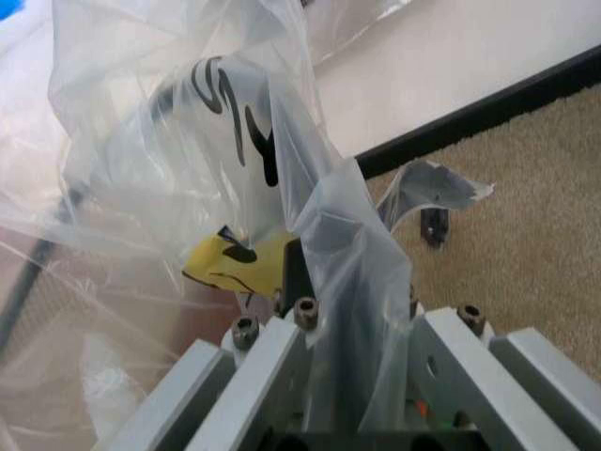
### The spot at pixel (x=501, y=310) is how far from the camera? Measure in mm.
It's about 389 mm away.

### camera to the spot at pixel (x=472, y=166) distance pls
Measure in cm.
It's 48.4 cm away.

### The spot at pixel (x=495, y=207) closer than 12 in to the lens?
no

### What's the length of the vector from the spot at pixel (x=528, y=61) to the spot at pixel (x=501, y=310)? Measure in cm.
Around 26.3 cm, point to point.

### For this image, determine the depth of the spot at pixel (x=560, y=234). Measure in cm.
39.0 cm.

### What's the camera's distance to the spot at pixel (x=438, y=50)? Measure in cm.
That's 41.7 cm.

